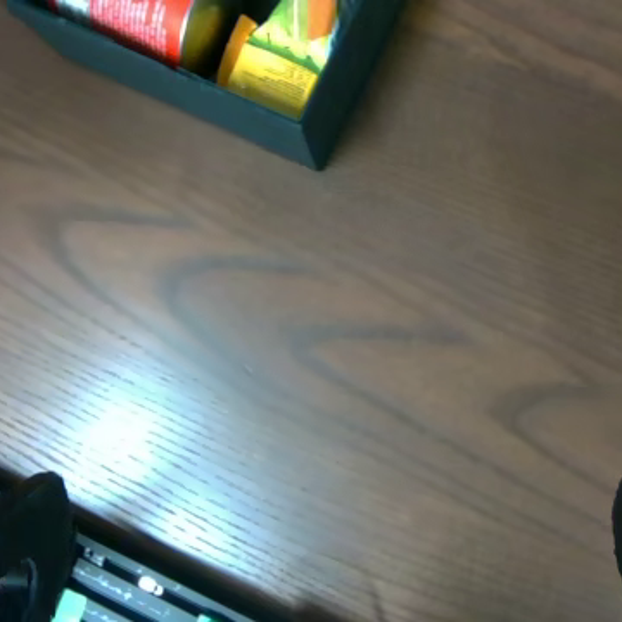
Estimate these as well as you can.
**Question:** Robot, is the red can under 10 centimeters from your finger tips? (yes/no)
**Answer:** No.

